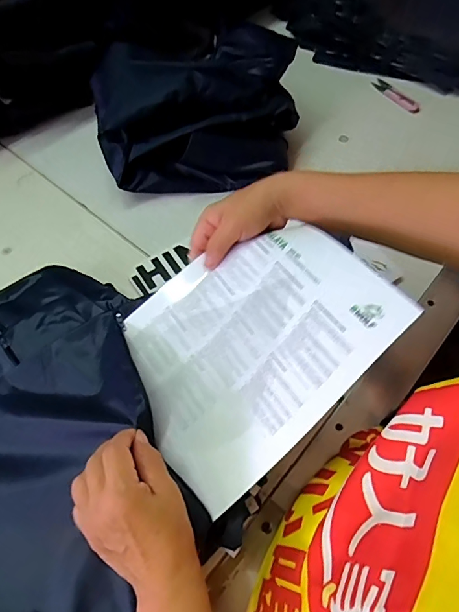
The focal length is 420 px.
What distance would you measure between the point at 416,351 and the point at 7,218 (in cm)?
60.6

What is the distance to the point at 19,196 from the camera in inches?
25.06

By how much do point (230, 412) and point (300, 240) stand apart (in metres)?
0.165

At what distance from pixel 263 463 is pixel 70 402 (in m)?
0.198

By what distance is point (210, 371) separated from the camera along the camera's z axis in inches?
15.58

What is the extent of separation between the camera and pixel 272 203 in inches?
16.06

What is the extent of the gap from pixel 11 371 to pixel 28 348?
0.095 feet

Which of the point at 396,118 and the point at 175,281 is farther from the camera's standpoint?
the point at 396,118

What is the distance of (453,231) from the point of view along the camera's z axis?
0.344m

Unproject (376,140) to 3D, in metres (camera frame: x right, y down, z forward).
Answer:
(0.237, -0.267, 0.683)

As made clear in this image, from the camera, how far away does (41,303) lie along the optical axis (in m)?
0.477

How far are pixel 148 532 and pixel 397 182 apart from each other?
0.341m

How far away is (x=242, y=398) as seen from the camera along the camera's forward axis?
1.217 feet

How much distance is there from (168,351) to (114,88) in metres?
0.386

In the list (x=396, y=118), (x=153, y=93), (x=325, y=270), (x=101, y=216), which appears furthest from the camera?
(x=396, y=118)

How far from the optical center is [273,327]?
0.371 metres

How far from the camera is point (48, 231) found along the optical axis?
607 millimetres

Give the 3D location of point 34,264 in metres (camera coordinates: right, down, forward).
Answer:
(-0.265, -0.056, 0.576)

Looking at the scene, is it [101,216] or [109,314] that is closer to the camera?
[109,314]

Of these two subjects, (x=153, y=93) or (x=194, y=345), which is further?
(x=153, y=93)

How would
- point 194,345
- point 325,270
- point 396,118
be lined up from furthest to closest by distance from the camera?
point 396,118
point 194,345
point 325,270

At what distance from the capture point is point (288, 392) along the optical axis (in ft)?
1.137

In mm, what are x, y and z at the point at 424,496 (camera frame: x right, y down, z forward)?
(97, 94, 211)
